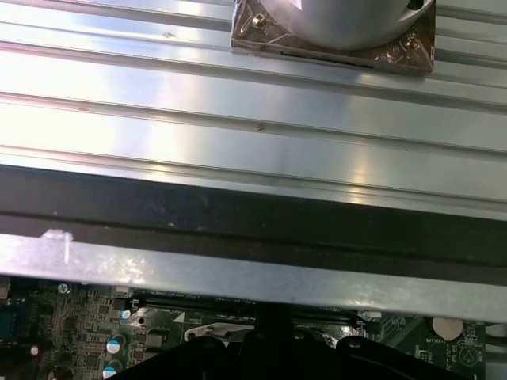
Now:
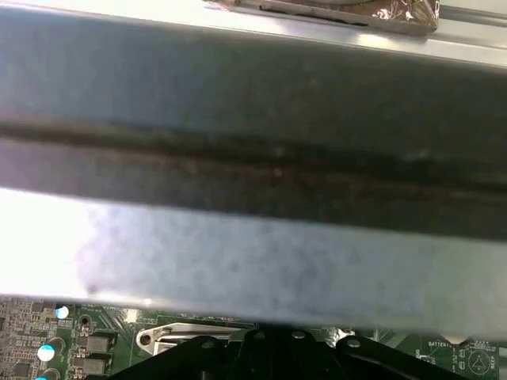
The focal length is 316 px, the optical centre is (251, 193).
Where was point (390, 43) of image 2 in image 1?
[393, 82]
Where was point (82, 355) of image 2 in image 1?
[140, 349]
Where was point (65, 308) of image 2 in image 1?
[127, 311]
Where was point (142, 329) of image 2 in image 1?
[189, 328]
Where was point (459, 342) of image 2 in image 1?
[452, 338]
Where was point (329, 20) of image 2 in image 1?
[340, 62]
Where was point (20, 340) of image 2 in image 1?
[89, 337]
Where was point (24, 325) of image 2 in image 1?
[93, 324]
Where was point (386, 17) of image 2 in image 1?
[389, 60]
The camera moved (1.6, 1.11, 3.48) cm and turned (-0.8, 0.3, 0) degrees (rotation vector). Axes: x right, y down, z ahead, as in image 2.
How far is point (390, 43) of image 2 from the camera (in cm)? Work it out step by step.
In image 1: (393, 82)
Lens distortion: small
Corrected for the turn = (393, 82) rotated by (0.8, -0.3, 0) degrees = (392, 77)
Disparity in y = 77 - 43 = 34 px
Pixels from centre = 77 - 193 = -116 px
Depth = (focal length * move down - pixels from centre * move ahead) / disparity = (316 * 1.11 - (-116) * 3.48) / 34 = (350.76 - (-403.68)) / 34 = 754.44 / 34 = 22.2 cm
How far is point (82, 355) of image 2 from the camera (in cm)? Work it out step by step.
In image 1: (140, 349)
Lens distortion: small
Corrected for the turn = (140, 349) rotated by (0.8, -0.3, 0) degrees = (139, 344)
Disparity in x = 139 - 82 = 57 px
Pixels from centre = 139 - 251 = -112 px
Depth = (focal length * move right - pixels from centre * move ahead) / disparity = (316 * 1.6 - (-112) * 3.48) / 57 = (505.6 - (-389.76)) / 57 = 895.36 / 57 = 15.7 cm
